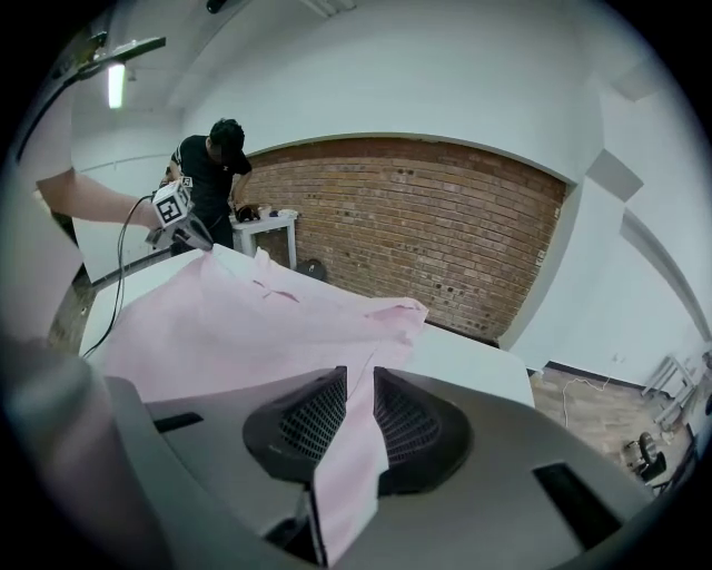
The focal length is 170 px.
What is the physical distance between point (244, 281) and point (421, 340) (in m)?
0.444

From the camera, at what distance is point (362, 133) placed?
88.5cm

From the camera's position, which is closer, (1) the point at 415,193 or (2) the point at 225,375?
(2) the point at 225,375

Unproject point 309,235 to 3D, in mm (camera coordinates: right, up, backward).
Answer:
(-485, 507, -1544)

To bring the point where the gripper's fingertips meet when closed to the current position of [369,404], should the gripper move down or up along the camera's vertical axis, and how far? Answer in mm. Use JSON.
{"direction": "down", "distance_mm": 96}

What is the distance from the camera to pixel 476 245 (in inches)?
39.61

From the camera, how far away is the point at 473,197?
0.893 meters

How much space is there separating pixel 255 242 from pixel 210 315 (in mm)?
2064

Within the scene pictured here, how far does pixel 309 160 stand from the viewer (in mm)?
1219

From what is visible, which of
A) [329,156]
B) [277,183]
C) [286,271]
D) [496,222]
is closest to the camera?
[286,271]

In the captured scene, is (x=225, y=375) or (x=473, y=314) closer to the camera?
(x=225, y=375)

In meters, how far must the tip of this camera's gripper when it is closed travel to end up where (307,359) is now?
0.149

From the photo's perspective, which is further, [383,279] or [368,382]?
[383,279]

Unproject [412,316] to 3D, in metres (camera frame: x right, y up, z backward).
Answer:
(0.098, -0.054, -0.307)

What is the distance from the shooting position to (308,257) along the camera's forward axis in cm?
167.0

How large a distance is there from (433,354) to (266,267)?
46.4 cm

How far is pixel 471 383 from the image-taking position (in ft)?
0.720

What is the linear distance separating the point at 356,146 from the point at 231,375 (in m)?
1.460

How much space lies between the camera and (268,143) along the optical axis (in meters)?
1.157

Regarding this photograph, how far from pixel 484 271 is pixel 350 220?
1093 millimetres

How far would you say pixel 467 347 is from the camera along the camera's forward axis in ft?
0.933

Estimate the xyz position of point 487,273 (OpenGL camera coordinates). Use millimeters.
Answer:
(919, 107, -1041)

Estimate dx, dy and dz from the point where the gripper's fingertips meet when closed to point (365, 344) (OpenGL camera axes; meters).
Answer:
(0.016, -0.039, -0.159)

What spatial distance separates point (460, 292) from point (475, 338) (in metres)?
0.492

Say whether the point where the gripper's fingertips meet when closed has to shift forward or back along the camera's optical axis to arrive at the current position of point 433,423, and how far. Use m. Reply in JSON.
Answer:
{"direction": "back", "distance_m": 0.050}

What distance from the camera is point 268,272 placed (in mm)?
431

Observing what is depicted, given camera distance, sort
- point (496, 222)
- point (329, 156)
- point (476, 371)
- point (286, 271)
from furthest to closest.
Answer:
point (329, 156) > point (496, 222) > point (286, 271) > point (476, 371)
